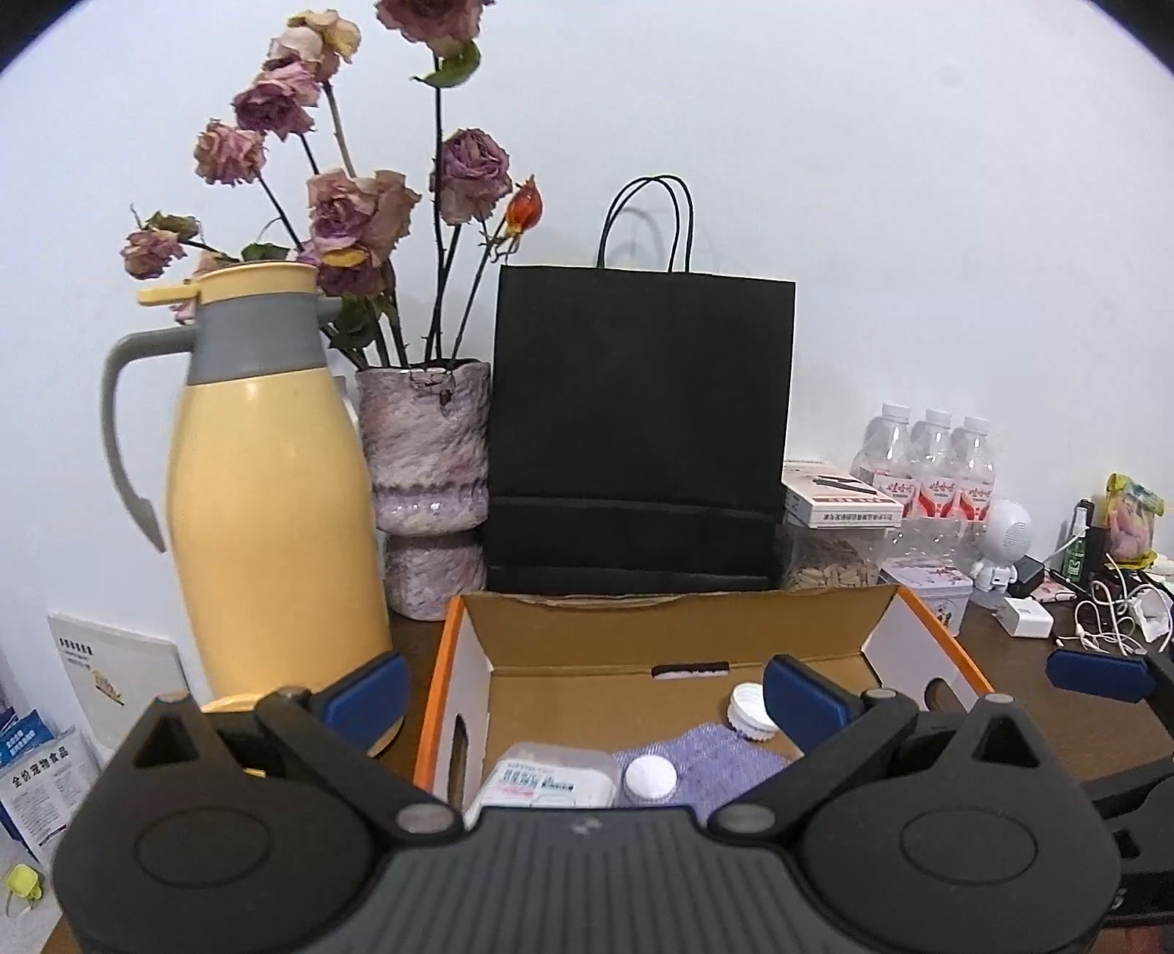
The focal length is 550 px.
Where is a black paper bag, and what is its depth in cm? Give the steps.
Position in the image: (637, 419)
Edge pixels: (495, 379), (788, 395)
Size in the image = sqrt((788 - 495)^2 + (395 - 379)^2) = 293 px
True size: about 24.6 cm
Depth = focal length * true size / size in the image = 550 * 24.6 / 293 = 46.2 cm
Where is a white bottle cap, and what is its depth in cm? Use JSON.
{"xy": [650, 780], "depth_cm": 27.8}
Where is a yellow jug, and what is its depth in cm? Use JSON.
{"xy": [271, 521], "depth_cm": 25.2}
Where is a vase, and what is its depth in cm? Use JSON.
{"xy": [422, 422], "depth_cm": 43.1}
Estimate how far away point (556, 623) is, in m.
0.358
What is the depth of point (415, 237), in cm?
48.3
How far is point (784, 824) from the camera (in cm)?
5.8
